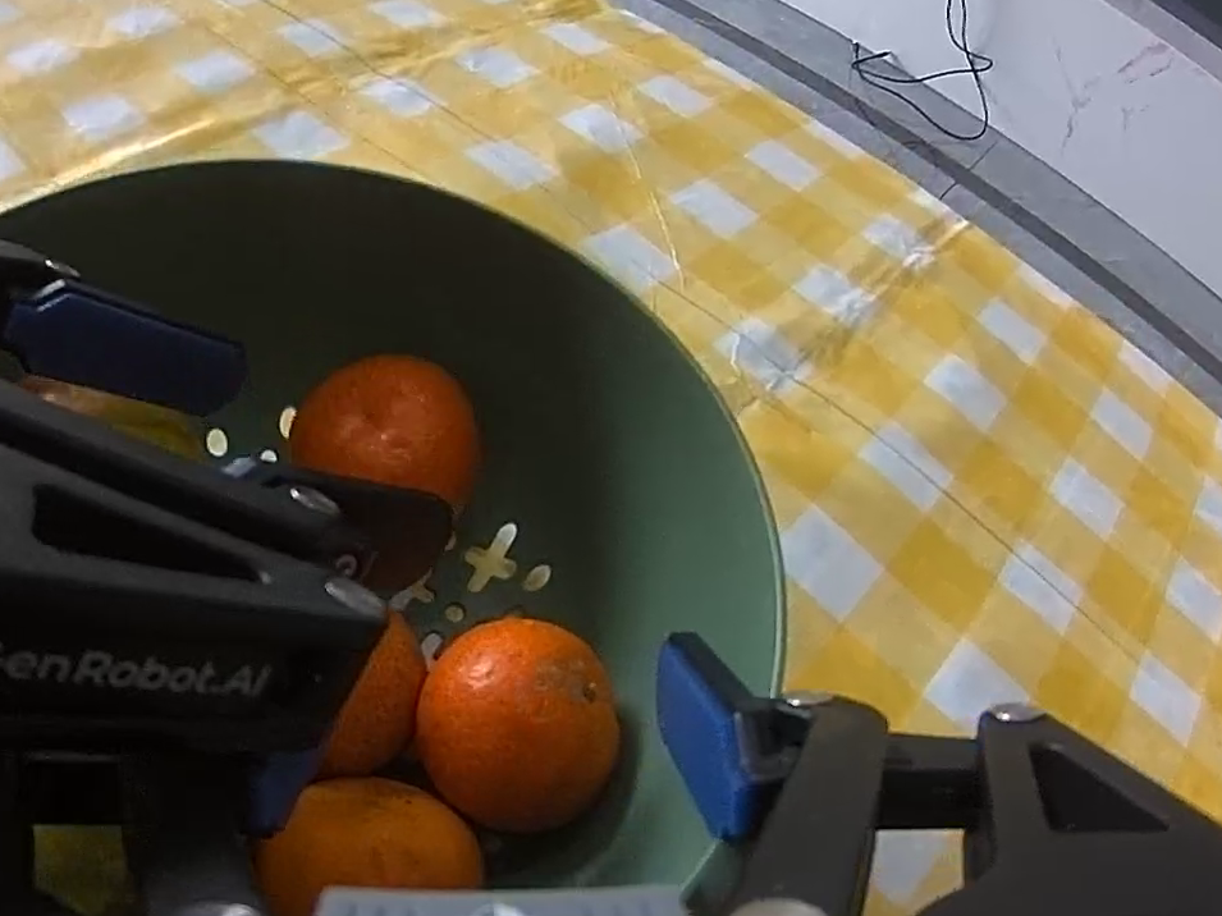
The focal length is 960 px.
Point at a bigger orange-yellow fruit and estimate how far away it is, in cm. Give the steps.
Location: (389, 420)
Edge pixels: (307, 396), (479, 447)
Size in pixels = √((479 − 307)² + (447 − 396)²) = 179 px
Actual size ≈ 4.4 cm
Depth = focal length × actual size / size in pixels = 960 × 4.4 / 179 = 23.6 cm
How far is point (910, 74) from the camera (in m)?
1.445
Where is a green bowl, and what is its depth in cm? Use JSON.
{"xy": [625, 482], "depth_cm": 21.7}
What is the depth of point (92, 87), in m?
0.372
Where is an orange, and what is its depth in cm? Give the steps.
Location: (517, 732)
Edge pixels: (416, 725), (618, 725)
Size in pixels = 618 − 416 = 202 px
Actual size ≈ 4.1 cm
Depth = focal length × actual size / size in pixels = 960 × 4.1 / 202 = 19.5 cm
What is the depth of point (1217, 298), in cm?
122.6
